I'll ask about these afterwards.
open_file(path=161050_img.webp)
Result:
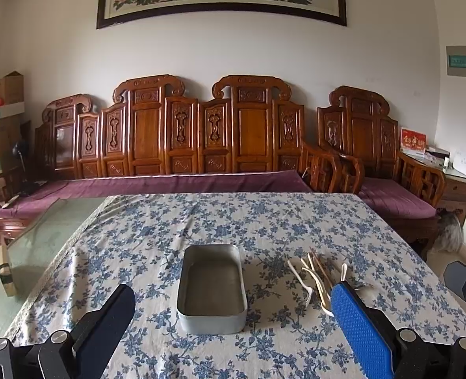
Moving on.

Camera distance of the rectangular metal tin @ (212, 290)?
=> 47.1 cm.
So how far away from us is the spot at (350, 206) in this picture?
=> 86.2 cm.
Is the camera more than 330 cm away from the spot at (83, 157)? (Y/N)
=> N.
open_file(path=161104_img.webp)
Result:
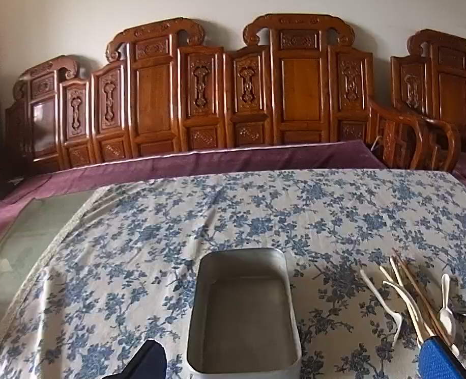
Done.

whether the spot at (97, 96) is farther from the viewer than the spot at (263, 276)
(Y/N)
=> Y.
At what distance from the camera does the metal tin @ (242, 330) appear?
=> 37.4 cm.
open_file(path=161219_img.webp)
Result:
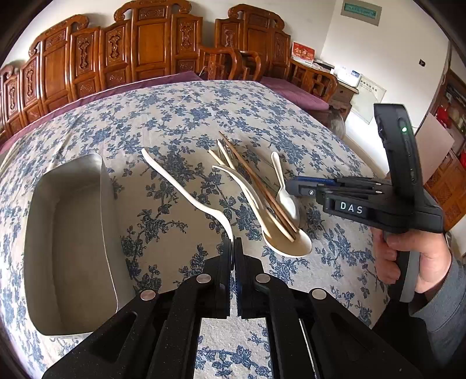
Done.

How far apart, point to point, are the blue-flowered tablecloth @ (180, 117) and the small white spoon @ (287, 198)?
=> 28.8 cm.
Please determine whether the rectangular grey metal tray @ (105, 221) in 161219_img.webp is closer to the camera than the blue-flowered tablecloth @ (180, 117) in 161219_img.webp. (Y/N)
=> Y.
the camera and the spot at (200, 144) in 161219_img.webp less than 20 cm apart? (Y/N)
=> N.
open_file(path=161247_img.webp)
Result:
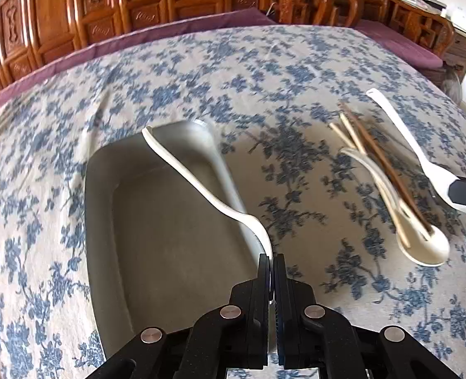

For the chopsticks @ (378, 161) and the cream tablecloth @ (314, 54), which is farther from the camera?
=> The cream tablecloth.
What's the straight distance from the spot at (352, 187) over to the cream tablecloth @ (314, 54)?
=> 35.0 cm.
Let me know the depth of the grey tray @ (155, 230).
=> 22.5 cm.
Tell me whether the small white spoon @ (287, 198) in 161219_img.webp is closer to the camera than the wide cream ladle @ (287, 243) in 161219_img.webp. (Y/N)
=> N.
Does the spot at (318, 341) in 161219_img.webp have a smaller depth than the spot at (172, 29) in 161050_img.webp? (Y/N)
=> Y.
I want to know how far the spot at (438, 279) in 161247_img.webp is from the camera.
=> 17.7 cm.
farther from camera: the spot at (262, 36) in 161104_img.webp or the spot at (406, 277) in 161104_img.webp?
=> The spot at (262, 36) in 161104_img.webp.
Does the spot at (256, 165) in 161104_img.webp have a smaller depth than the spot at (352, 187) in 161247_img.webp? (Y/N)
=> N.
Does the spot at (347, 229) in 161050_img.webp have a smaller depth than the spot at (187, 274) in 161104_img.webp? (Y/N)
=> N.
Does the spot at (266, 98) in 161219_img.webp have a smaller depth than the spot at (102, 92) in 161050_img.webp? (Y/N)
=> Y.
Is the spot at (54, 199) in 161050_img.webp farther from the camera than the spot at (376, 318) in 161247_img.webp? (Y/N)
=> Y.
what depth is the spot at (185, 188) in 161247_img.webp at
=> 25.1 cm.
